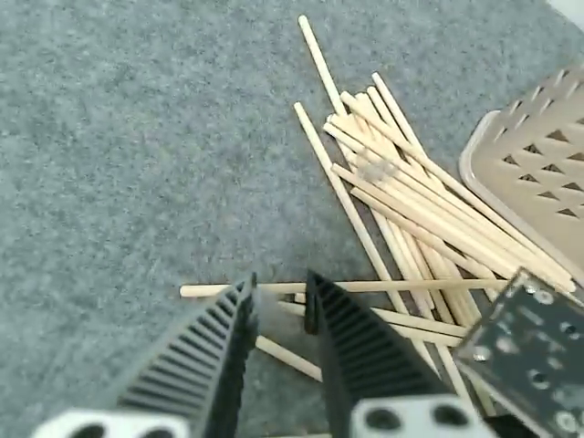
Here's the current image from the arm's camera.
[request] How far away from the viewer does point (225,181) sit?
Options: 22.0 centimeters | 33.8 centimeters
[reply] 22.0 centimeters
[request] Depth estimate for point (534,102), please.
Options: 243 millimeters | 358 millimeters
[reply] 243 millimeters
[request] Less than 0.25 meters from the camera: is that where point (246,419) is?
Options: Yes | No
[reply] Yes
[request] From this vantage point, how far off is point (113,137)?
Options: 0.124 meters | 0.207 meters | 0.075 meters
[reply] 0.207 meters
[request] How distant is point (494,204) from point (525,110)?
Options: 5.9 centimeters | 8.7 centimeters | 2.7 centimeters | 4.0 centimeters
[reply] 5.9 centimeters
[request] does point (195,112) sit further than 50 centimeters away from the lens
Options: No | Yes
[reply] No
